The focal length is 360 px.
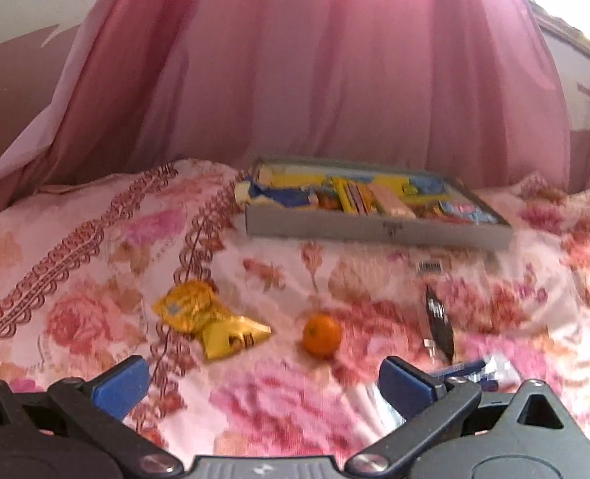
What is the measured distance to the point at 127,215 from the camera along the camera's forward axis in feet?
1.566

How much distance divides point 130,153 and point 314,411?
2.085ft

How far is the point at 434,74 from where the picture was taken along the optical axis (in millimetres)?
662

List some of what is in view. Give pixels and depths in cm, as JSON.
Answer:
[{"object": "yellow snack packet", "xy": [208, 318], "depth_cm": 31.7}, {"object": "grey cardboard box", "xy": [378, 230], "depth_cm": 40.5}, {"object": "small orange fruit", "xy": [321, 335], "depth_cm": 30.9}, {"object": "dark wrapped snack", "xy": [439, 323], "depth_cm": 34.2}]

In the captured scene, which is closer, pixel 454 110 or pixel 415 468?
pixel 415 468

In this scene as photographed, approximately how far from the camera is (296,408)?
0.255 m

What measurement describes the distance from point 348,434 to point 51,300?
300 millimetres

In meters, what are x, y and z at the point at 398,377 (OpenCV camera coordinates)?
(0.037, 0.048, 0.116)

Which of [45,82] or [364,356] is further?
[45,82]

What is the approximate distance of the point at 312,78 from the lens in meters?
0.695

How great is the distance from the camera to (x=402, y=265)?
0.392 m

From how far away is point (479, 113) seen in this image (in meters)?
0.685

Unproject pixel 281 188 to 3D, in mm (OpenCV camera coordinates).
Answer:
(-21, -81, 565)

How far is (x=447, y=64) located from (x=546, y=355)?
2.006ft

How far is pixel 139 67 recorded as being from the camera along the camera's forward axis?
1.922 ft

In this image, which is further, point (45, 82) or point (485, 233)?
point (45, 82)

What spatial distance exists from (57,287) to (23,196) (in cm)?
32.8

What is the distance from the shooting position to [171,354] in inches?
11.03
